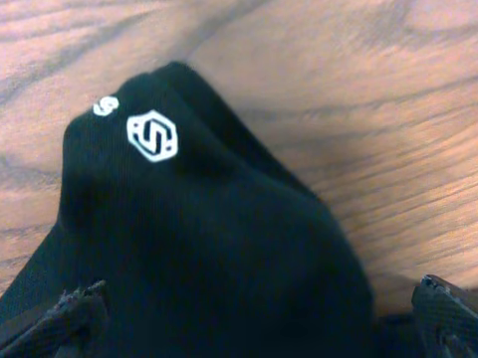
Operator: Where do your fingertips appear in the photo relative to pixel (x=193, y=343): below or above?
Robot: above
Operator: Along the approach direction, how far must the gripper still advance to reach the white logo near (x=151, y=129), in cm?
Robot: 5.4
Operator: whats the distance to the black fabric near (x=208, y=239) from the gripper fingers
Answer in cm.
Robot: 3.4
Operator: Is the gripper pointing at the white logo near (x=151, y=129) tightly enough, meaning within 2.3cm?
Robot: no
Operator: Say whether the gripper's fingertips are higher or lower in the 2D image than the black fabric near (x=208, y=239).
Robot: lower
